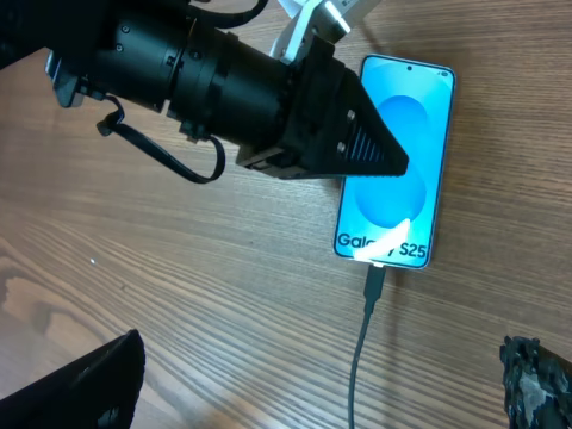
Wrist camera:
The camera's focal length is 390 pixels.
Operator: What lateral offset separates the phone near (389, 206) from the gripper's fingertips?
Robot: Right by 46 millimetres
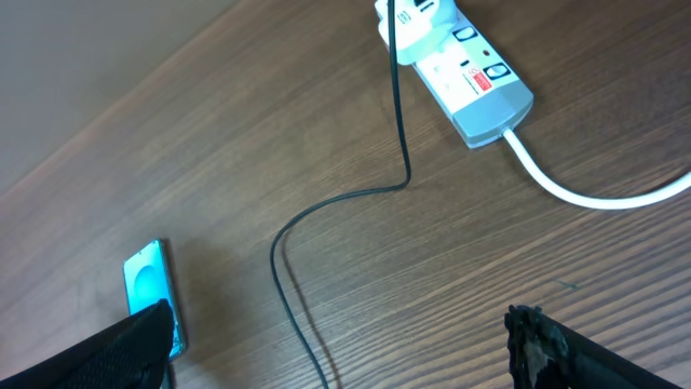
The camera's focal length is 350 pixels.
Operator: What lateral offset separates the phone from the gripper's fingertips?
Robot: Left by 246 millimetres
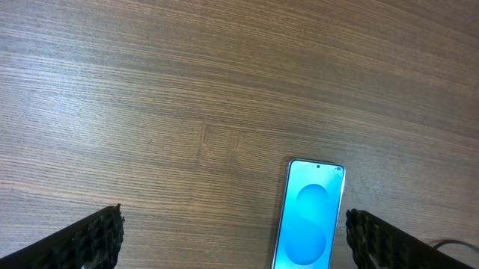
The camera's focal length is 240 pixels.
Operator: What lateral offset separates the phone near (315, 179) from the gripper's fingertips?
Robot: Right by 87 millimetres
